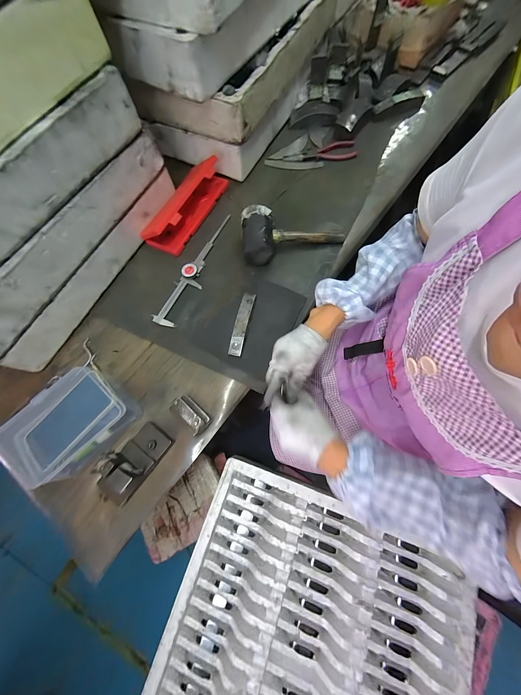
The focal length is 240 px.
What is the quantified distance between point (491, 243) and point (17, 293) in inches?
25.53

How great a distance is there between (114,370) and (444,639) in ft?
2.717

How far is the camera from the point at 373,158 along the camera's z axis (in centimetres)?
67.7

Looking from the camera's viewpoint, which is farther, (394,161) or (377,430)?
(394,161)

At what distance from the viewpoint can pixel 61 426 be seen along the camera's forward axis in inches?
21.40

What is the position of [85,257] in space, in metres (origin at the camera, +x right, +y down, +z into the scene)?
(-0.355, -0.182, 0.494)

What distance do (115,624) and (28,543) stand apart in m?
0.567

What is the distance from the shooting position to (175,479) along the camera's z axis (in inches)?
17.66

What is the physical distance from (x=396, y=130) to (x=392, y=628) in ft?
3.984

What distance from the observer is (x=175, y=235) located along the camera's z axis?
0.606 m

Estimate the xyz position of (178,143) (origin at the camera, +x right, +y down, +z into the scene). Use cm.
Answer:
(-21.7, -54.0, 64.4)

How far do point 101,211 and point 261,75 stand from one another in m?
0.449

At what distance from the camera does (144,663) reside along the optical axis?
964 millimetres

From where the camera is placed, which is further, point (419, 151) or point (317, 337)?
point (419, 151)

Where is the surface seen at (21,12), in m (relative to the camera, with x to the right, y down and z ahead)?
(-0.297, -0.417, 0.304)

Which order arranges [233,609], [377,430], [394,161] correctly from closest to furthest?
[377,430]
[233,609]
[394,161]

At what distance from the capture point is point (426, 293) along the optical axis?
0.267 m

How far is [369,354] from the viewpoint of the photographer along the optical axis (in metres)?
0.429

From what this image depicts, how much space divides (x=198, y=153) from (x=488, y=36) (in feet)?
3.647

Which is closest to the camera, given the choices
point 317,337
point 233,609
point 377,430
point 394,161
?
point 317,337

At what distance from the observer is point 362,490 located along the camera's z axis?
0.307 meters

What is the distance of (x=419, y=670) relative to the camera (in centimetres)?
45.6

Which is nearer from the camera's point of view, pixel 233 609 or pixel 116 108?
pixel 116 108
